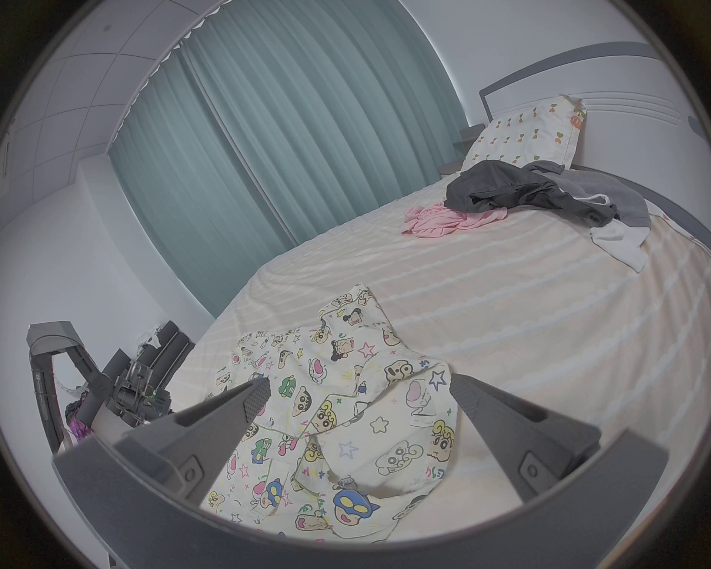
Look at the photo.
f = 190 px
> What depth does the camera see pixel <204, 192> at?
I'd say 135.3 centimetres.
> What depth does the camera see pixel <424, 162> at?
I'd say 128.1 centimetres.
> What depth does the camera see pixel <450, 167> at?
I'd say 119.6 centimetres.
> What depth does the camera see pixel <464, 163> at?
I'd say 85.3 centimetres.
> What depth does the camera see pixel <440, 130> at?
I'd say 115.1 centimetres.
